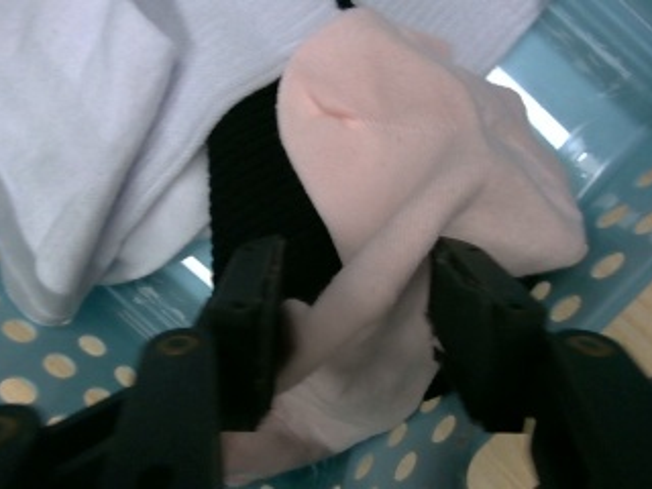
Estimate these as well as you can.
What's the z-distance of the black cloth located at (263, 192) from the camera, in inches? That's 5 in.
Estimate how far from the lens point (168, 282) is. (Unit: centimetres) It's about 16 cm away.
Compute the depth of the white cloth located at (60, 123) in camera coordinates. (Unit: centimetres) 13 cm, roughly.
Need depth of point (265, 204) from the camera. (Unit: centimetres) Roughly 13 cm from the viewpoint.
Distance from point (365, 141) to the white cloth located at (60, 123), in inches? Around 4 in, point to point.
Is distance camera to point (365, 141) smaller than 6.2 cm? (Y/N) N
